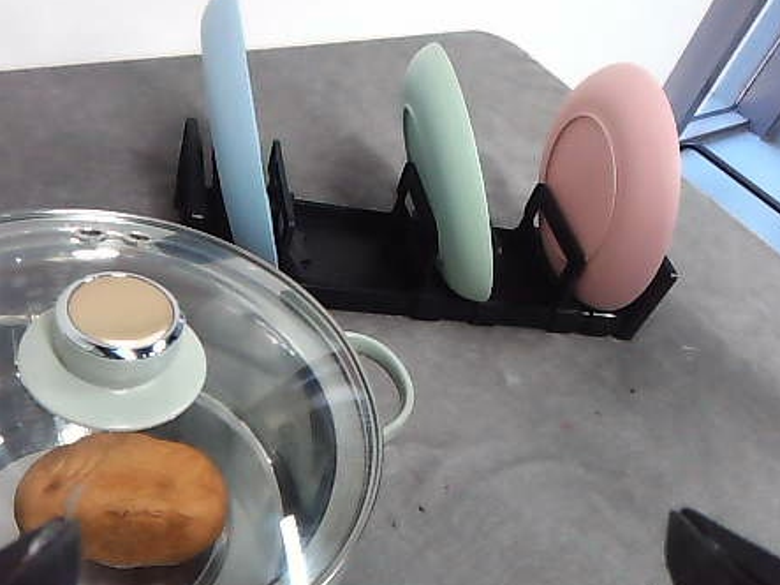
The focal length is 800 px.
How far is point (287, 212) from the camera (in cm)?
60.0
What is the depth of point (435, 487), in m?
0.543
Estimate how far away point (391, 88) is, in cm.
93.0
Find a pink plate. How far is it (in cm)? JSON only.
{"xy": [611, 157], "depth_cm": 59.9}
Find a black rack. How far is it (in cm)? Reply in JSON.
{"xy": [360, 259], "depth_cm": 68.1}
